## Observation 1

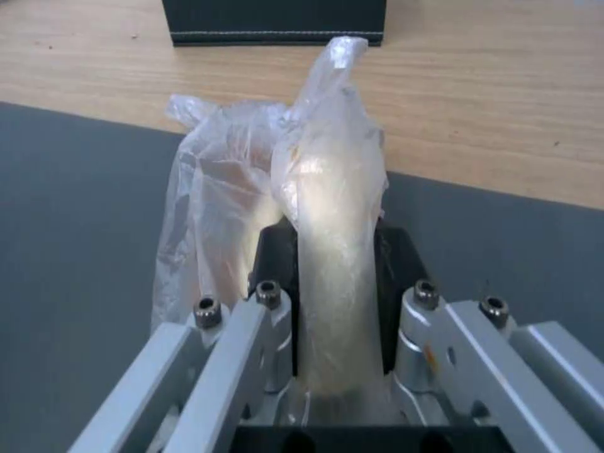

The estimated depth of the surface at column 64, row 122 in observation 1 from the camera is 22.4 cm.
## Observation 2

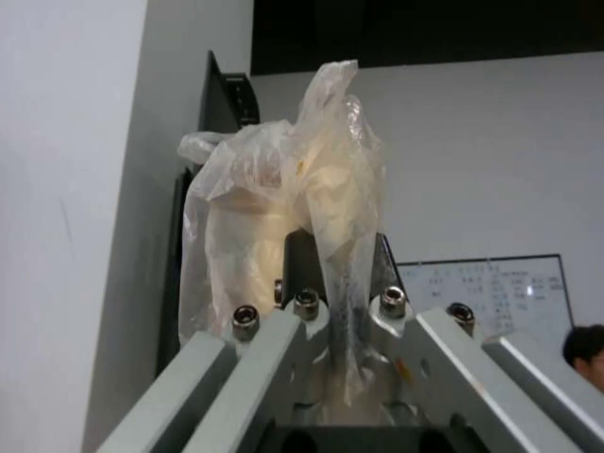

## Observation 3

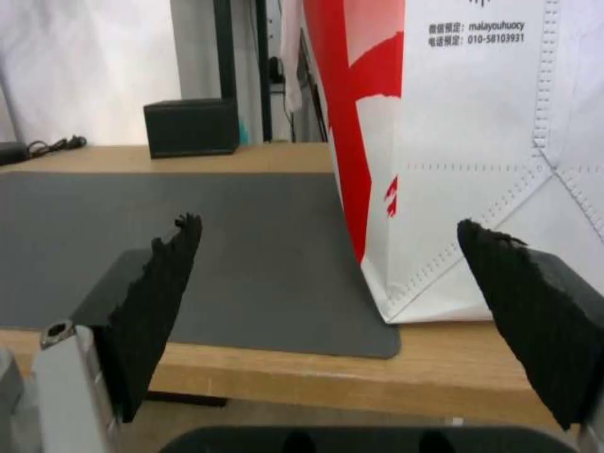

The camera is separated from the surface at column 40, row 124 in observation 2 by 77.5 cm.
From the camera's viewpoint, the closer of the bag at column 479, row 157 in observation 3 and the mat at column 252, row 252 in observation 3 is the bag.
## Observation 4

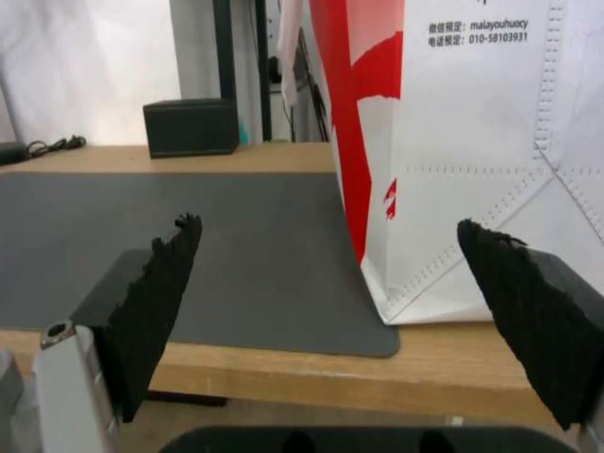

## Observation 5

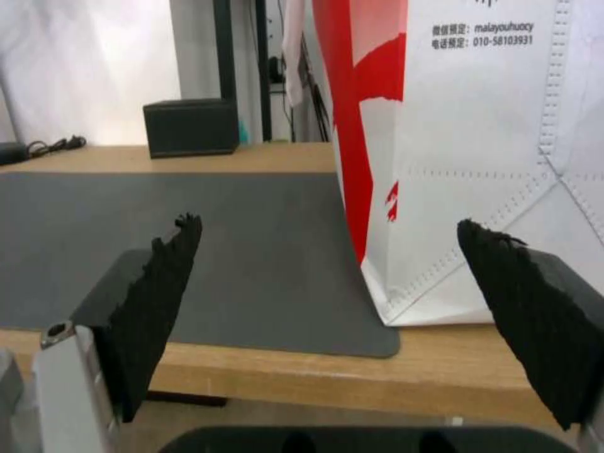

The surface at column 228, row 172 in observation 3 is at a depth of 66.8 cm.
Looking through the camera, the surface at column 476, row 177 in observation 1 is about 17.5 cm away.
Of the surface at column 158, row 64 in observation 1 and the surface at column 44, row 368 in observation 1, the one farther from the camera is the surface at column 158, row 64 in observation 1.
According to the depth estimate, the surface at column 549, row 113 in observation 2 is 270.2 cm from the camera.
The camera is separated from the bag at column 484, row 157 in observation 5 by 22.9 cm.
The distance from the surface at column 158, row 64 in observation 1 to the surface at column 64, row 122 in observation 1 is 8.4 cm.
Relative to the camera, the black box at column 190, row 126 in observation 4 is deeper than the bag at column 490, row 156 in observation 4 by 51.4 cm.
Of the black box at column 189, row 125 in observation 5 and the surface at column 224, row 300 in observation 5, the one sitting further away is the black box at column 189, row 125 in observation 5.
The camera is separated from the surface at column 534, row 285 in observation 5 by 8.8 cm.
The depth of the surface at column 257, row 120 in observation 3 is 149.6 cm.
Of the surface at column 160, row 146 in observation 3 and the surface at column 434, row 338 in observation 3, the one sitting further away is the surface at column 160, row 146 in observation 3.
